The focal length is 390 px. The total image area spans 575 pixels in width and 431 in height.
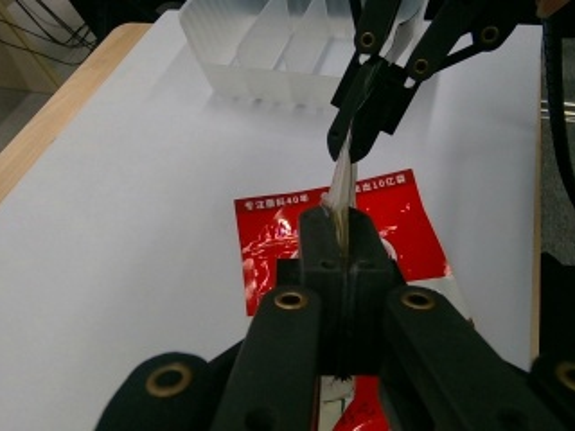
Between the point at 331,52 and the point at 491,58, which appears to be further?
the point at 331,52

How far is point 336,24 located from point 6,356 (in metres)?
0.470

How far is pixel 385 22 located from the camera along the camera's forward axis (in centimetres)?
13.5

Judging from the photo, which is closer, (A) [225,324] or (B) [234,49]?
(A) [225,324]

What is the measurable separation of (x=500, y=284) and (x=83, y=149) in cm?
42.6

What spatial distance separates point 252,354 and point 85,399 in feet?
0.939

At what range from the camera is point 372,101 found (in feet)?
0.494

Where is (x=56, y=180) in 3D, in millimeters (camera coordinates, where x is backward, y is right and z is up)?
(-408, -243, 37)

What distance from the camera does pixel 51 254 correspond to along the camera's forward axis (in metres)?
0.357

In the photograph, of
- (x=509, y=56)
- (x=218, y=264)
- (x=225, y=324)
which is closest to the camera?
(x=225, y=324)

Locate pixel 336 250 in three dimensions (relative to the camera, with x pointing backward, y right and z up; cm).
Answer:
(-9.1, 1.2, -0.8)

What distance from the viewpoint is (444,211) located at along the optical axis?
31.9 cm

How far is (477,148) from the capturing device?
34.9 centimetres

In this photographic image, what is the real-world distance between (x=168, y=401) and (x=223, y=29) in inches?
17.63

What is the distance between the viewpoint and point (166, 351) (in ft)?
0.956

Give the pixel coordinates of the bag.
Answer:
(344,182)

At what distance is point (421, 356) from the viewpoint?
0.059 metres

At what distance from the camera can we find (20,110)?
5.007 ft
